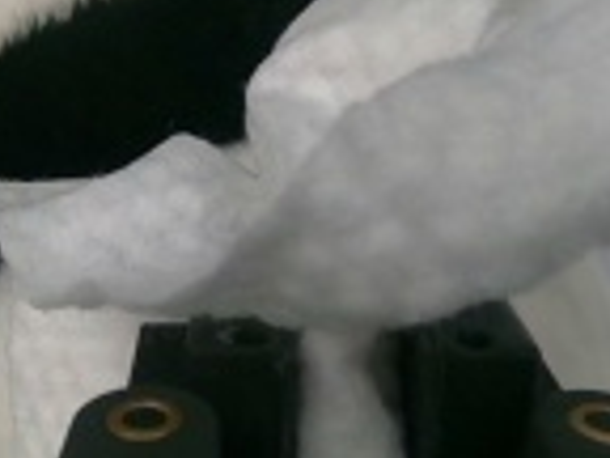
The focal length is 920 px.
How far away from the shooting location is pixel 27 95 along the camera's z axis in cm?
12.9

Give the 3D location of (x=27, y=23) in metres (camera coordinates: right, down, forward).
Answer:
(-0.039, -0.029, 0.126)

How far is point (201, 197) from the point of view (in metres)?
0.078

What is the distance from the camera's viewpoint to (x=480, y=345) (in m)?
0.080

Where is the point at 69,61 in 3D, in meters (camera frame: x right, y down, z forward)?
(-0.033, -0.024, 0.128)

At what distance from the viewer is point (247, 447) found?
3.13 inches

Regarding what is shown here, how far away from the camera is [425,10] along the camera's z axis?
74 mm

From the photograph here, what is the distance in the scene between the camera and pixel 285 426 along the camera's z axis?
0.080 meters

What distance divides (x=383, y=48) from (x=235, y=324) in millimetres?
28

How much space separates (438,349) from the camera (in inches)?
3.06

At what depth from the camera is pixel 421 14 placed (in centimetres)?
7.4

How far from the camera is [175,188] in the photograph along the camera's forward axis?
0.078 metres

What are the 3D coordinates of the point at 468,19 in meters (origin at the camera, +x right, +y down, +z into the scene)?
(0.013, -0.017, 0.074)

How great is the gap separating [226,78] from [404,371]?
0.063 meters
